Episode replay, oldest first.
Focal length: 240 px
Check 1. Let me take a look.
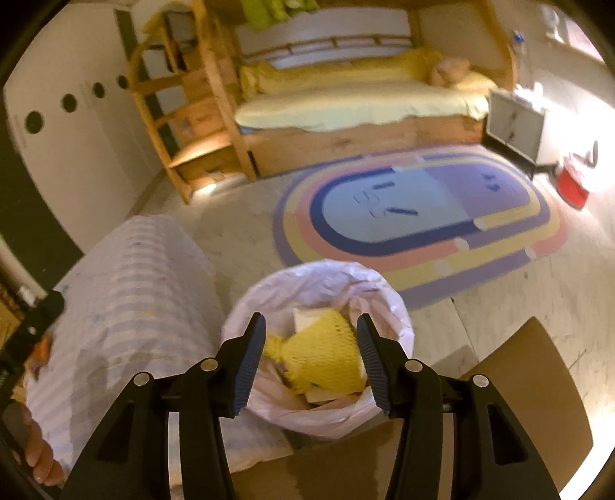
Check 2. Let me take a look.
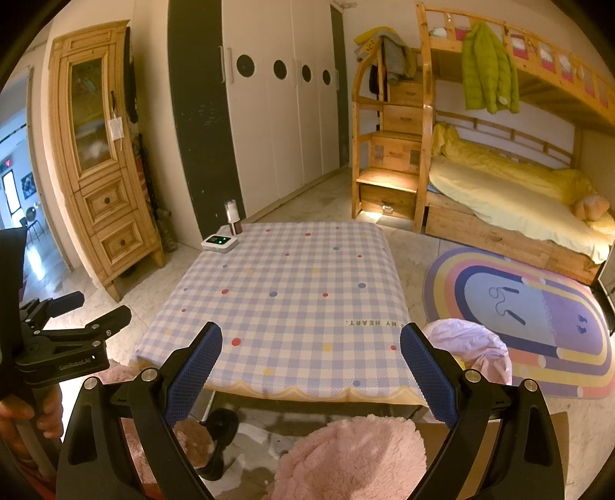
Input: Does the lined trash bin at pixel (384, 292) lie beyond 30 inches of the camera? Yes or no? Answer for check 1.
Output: No
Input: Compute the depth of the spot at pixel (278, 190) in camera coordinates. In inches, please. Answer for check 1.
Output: 44.3
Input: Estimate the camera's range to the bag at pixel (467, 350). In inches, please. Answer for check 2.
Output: 20.2
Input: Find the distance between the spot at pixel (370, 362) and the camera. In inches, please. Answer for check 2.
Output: 11.6
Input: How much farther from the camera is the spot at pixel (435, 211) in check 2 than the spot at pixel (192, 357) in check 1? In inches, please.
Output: 39.5
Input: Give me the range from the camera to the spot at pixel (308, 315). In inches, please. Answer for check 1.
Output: 18.1
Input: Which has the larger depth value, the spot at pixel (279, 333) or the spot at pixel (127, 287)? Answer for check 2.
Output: spot at pixel (127, 287)
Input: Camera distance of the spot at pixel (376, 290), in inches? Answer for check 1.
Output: 13.9
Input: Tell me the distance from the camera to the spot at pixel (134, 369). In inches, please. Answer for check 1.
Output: 6.7
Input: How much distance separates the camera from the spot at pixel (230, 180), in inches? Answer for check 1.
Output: 53.1
